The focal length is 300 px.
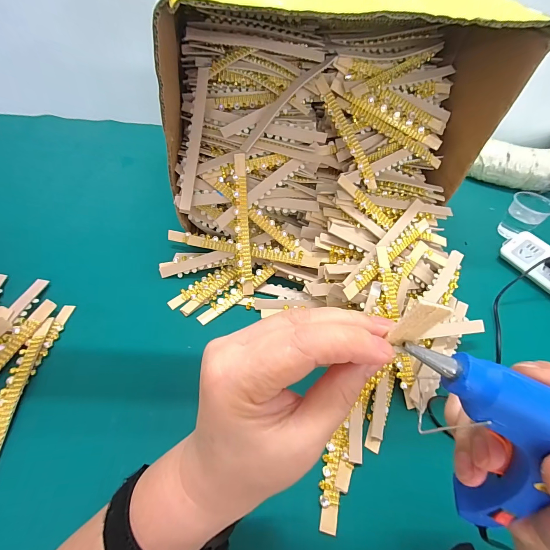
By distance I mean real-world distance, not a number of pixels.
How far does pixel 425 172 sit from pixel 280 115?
27.6cm

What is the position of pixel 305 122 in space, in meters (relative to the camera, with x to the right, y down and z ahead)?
(0.050, -0.252, 0.498)

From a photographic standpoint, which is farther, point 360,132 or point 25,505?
point 360,132

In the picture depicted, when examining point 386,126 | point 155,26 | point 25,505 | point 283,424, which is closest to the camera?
point 283,424

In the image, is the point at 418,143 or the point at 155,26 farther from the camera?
the point at 418,143

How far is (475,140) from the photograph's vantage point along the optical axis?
45.5 centimetres

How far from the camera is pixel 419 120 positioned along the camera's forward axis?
487mm

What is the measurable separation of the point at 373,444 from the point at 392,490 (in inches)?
1.67

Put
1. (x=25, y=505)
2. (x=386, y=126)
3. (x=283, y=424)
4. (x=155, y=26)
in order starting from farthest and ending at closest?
1. (x=386, y=126)
2. (x=25, y=505)
3. (x=155, y=26)
4. (x=283, y=424)

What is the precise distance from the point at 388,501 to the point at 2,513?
43.0cm

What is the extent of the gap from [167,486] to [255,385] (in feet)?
0.28

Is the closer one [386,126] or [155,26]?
[155,26]

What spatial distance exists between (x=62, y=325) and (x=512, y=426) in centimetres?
47.0

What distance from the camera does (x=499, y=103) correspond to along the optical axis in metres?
0.41

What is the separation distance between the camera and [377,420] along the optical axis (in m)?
0.34

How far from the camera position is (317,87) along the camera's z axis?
1.512ft

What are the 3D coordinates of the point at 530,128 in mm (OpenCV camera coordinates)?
(698, -399, 824)

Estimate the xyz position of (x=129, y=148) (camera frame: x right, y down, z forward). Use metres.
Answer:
(-0.346, -0.301, 0.718)

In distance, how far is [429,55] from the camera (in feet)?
1.62

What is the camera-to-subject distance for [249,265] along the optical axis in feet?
1.44

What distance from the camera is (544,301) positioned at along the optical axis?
0.48 meters

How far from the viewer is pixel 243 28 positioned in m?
0.44

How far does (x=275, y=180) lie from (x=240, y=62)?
0.18 meters
